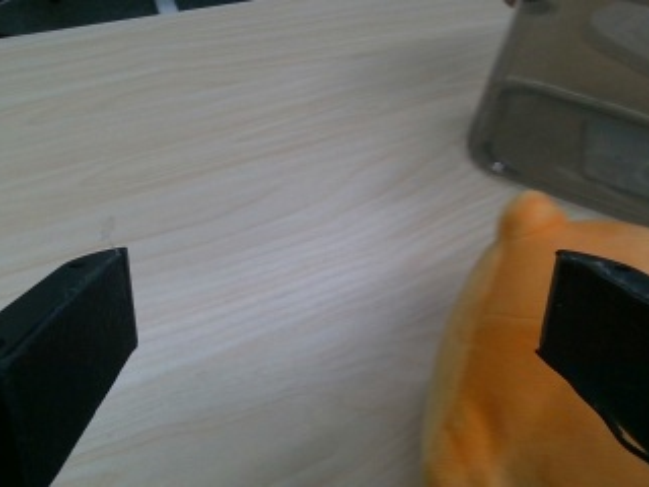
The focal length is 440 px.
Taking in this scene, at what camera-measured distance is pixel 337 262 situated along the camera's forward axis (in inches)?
9.25

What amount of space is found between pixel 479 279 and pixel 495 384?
0.138ft

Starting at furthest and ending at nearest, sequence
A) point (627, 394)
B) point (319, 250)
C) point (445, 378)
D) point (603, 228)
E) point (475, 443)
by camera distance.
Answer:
point (319, 250)
point (603, 228)
point (445, 378)
point (475, 443)
point (627, 394)

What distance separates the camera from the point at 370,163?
28.5cm

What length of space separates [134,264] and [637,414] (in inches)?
8.15

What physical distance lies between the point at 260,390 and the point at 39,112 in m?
0.234

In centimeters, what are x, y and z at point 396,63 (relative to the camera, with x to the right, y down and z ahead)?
(5.8, -14.5, 35.9)

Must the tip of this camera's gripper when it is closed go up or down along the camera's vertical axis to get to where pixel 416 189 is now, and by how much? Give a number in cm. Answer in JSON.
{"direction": "up", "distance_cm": 4.1}

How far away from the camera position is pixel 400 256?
0.800 ft

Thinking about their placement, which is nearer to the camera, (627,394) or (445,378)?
(627,394)

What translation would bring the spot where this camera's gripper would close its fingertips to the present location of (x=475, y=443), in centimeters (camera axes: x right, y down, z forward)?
(4.0, 4.9, 1.3)

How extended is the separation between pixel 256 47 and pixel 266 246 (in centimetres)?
19.6

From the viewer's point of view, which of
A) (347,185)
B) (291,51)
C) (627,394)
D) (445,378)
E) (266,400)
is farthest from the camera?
(291,51)

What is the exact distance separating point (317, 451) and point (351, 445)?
15 mm

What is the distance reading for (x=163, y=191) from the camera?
0.248m

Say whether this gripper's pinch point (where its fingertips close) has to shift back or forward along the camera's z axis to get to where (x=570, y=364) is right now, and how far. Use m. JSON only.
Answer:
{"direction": "back", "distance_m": 0.029}

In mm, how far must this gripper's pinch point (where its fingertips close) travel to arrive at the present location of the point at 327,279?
115

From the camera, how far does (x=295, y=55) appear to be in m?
0.348

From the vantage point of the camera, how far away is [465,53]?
0.379m

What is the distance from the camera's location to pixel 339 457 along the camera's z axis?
180 mm

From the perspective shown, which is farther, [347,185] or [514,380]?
[347,185]

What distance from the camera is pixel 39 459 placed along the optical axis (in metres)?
0.059

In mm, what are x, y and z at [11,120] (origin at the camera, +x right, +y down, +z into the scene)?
(-201, -79, 268)

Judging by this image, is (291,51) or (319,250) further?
(291,51)

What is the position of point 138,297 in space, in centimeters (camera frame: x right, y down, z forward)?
(-9.0, 2.6, 20.8)

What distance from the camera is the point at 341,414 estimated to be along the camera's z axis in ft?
0.624

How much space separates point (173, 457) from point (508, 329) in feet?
0.440
